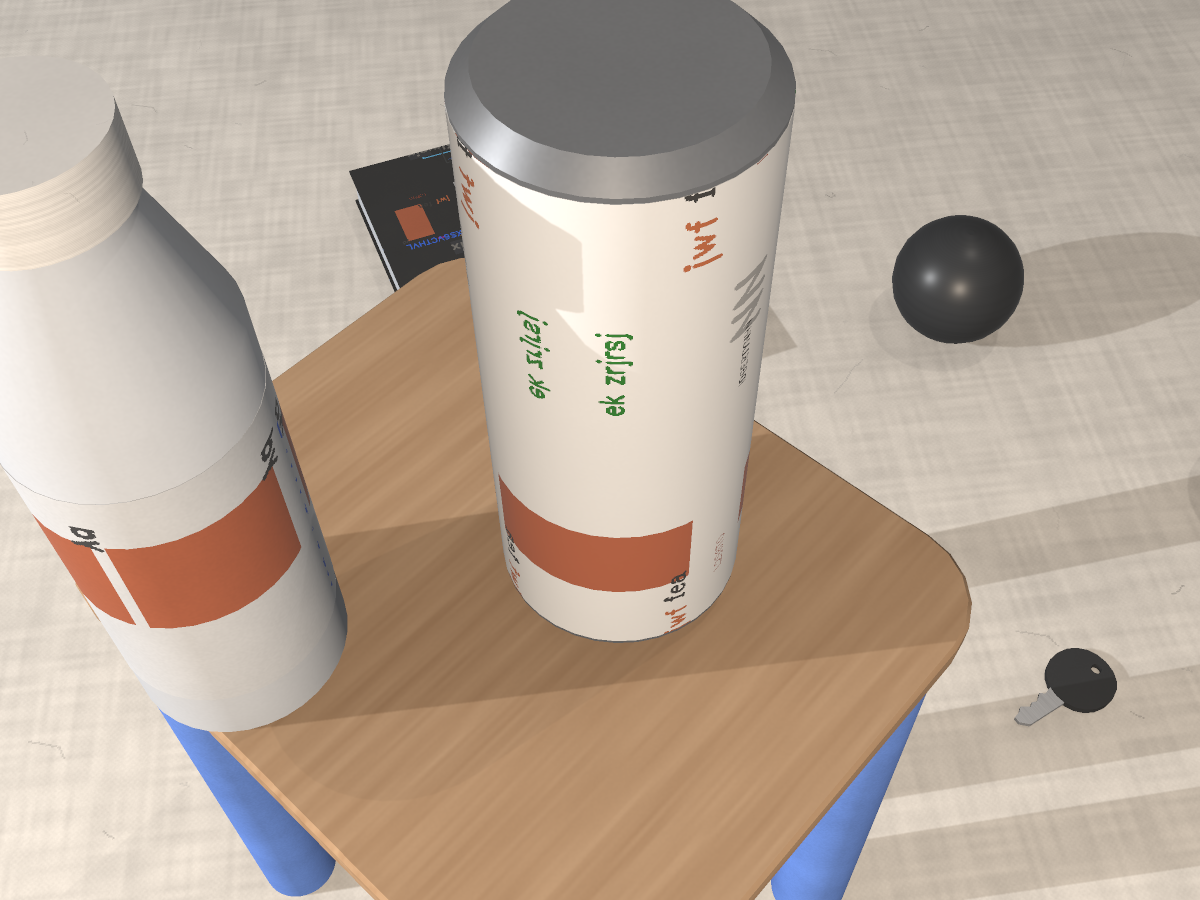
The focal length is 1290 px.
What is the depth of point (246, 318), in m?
0.210
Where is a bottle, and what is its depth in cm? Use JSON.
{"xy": [150, 421], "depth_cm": 19.6}
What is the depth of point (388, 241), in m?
0.623
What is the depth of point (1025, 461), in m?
0.563
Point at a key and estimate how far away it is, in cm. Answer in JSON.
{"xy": [1072, 686], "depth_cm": 49.5}
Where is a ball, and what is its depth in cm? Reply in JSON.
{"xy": [958, 279], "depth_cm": 56.2}
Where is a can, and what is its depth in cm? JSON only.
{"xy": [620, 291], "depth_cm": 19.3}
